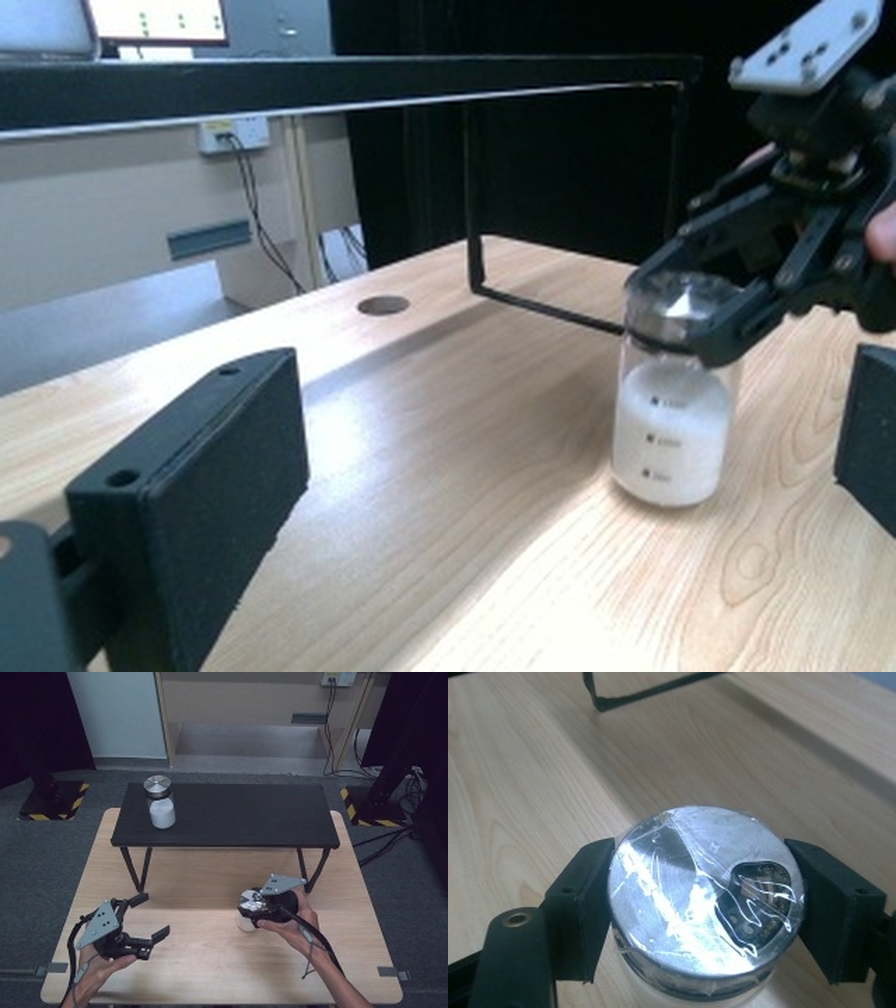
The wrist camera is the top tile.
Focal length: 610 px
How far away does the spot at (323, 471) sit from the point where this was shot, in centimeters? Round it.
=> 42
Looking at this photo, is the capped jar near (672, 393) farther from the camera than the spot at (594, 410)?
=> No
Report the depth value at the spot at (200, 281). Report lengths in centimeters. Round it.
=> 258
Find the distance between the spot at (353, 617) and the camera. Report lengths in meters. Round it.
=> 0.30
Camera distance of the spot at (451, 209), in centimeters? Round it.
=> 171
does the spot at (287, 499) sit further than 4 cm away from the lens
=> Yes
